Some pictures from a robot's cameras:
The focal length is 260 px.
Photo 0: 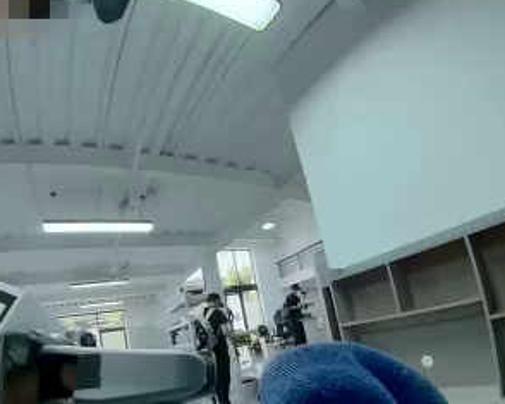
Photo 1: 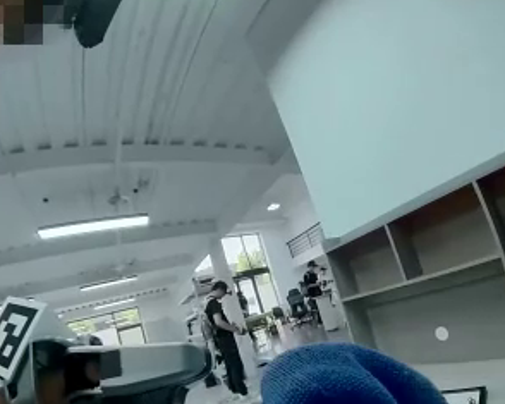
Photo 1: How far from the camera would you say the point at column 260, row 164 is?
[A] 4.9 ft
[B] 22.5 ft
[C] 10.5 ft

[C] 10.5 ft

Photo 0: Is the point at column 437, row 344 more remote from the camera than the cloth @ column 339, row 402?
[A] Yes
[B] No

[A] Yes

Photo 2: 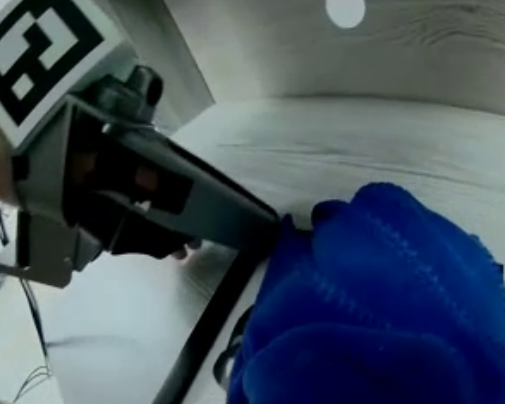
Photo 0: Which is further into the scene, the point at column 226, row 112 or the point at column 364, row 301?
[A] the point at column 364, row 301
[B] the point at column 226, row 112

[B] the point at column 226, row 112

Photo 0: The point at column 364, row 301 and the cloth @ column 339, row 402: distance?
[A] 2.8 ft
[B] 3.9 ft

[B] 3.9 ft

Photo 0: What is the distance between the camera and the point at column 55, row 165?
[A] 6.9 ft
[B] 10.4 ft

[A] 6.9 ft

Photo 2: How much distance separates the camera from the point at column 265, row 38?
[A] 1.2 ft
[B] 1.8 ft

[A] 1.2 ft

